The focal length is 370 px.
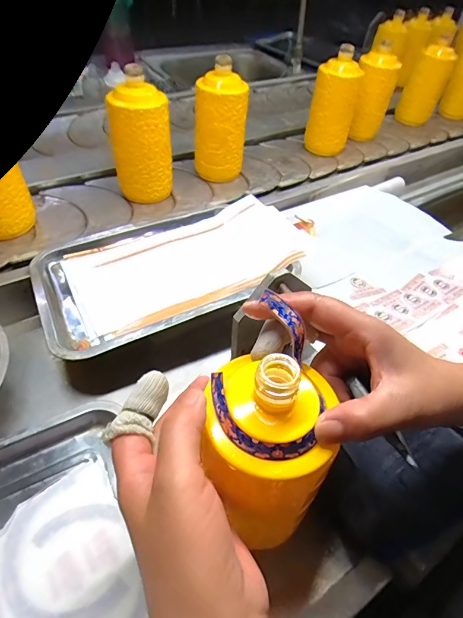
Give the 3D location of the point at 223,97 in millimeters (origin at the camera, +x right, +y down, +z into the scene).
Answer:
(-13, -330, 581)

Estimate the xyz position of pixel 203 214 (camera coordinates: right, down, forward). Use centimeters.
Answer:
(-4.2, -14.2, 56.3)

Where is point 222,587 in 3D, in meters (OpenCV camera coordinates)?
(-0.004, 0.116, 0.156)

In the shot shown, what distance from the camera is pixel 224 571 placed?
16.1cm

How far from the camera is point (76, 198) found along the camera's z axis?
2.062ft

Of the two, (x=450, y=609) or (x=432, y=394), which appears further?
(x=450, y=609)

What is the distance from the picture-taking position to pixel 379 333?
23.4cm

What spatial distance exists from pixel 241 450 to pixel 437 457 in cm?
21.6

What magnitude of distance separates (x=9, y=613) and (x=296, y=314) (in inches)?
11.92

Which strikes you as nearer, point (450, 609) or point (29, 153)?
point (450, 609)

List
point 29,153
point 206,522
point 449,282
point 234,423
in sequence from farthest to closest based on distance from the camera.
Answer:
point 29,153, point 449,282, point 234,423, point 206,522

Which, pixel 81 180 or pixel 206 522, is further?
pixel 81 180

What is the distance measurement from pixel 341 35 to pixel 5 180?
1.355m

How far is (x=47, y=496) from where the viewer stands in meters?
0.329

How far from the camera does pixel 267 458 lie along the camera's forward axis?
8.11 inches

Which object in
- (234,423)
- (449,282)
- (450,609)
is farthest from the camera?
(449,282)

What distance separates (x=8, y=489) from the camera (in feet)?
1.084

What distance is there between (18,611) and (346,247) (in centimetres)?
60.0

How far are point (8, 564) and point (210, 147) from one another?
60.5 centimetres

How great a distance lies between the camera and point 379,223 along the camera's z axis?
2.073ft

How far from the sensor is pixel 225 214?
0.547 metres

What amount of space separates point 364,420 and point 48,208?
58.7 cm

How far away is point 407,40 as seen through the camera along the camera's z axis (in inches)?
38.45
